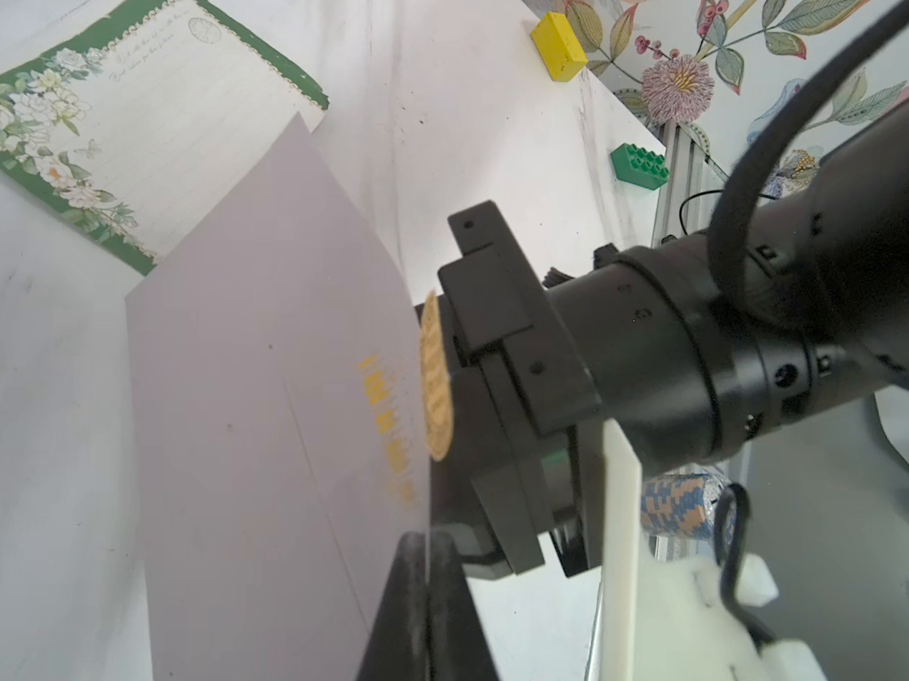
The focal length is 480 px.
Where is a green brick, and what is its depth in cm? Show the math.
Location: (638, 165)
Endpoints: (609, 157), (669, 176)
Size in the image = √((669 − 609)² + (176 − 157)²) = 63 px
True size ≈ 7.2 cm
Depth = focal length × true size / size in the image = 480 × 7.2 / 63 = 54.9 cm
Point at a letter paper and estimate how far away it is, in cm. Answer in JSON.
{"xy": [138, 119], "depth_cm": 26.9}
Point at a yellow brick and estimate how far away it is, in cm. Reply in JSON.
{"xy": [557, 46], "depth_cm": 50.8}
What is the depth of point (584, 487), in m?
0.110
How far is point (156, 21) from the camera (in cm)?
29.5
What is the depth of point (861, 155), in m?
0.100
